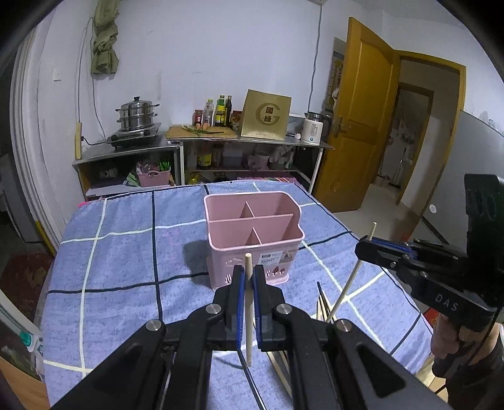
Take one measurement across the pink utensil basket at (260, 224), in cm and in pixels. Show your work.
Physical span ≈ 15.2 cm
Edges: (209, 241), (304, 237)
Span in the image = sqrt((304 - 209)^2 + (241 - 237)^2) = 95 px
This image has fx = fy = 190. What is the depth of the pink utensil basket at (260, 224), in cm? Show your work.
Distance from the camera = focal length * physical span / span in the image = 190 * 15.2 / 95 = 30.4 cm
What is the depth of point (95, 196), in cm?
101.8
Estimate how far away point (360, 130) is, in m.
1.408
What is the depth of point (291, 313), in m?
0.075
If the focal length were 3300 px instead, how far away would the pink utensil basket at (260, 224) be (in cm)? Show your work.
Distance from the camera = focal length * physical span / span in the image = 3300 * 15.2 / 95 = 528.0 cm
